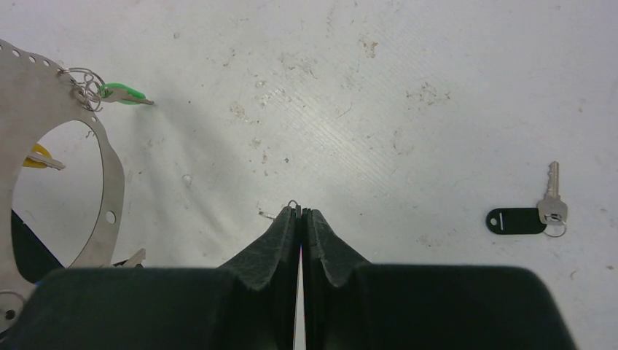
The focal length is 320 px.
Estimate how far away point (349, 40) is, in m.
0.290
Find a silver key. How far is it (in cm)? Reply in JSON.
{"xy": [552, 207], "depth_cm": 26.0}
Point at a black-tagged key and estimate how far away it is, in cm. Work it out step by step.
Location: (507, 220)
Endpoints: (486, 221), (540, 221)
Size in the image = 540 - 486 = 54 px
Actual size ≈ 4.3 cm
Depth = focal length · actual size / size in the image = 320 · 4.3 / 54 = 25.5 cm
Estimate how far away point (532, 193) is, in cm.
26.4
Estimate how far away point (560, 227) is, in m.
0.260
